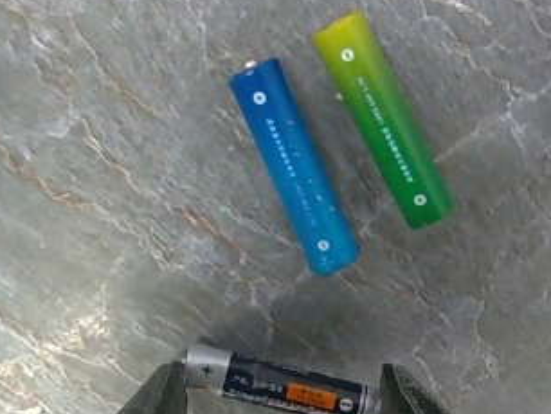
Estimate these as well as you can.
1. What length does the green battery at column 352, row 53 have? Use inches. Just the number.
1.6
2. Can you see whether the blue battery at column 263, row 94 or the orange label at column 303, row 395 is farther from the camera?
orange label
3. Need depth of the green battery at column 352, row 53 from the camera. Use inches. Just the number.
5.0
